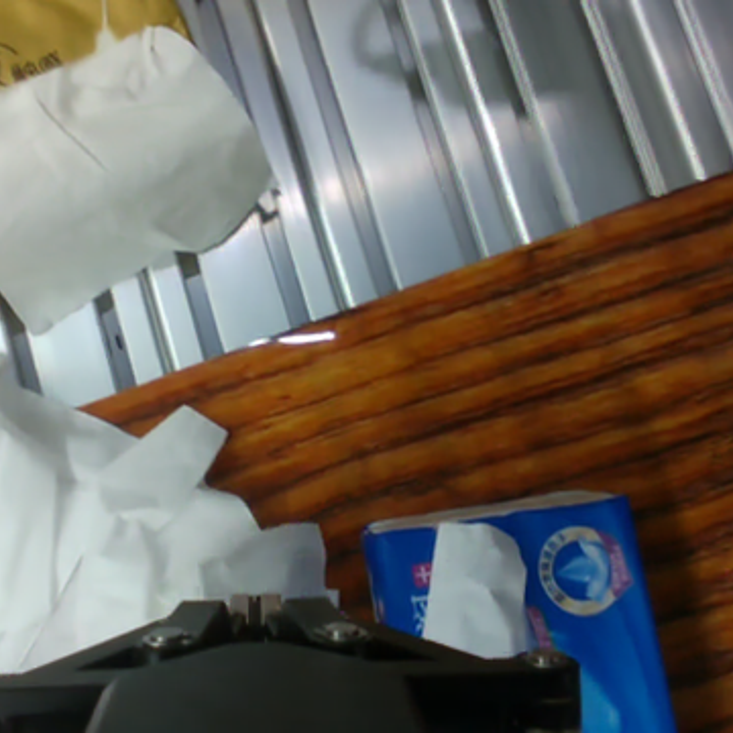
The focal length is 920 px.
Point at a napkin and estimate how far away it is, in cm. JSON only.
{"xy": [90, 172], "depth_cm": 34.3}
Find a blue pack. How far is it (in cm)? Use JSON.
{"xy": [571, 528], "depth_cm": 32.7}
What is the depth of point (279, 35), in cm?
41.0
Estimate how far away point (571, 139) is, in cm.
39.8
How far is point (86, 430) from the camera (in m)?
0.382
